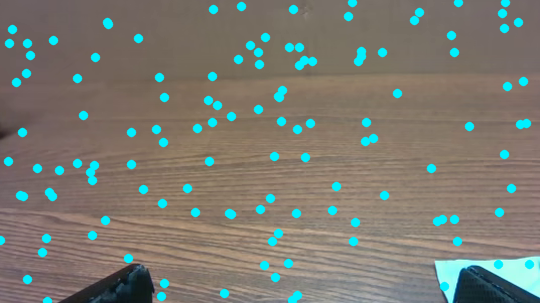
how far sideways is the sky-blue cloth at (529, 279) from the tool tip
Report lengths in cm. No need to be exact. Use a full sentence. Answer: The off-center distance of the sky-blue cloth at (529, 279) from the gripper centerline is 17 cm right.
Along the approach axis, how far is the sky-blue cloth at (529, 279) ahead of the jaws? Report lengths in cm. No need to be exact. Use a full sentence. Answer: The axial distance from the jaws to the sky-blue cloth at (529, 279) is 12 cm.
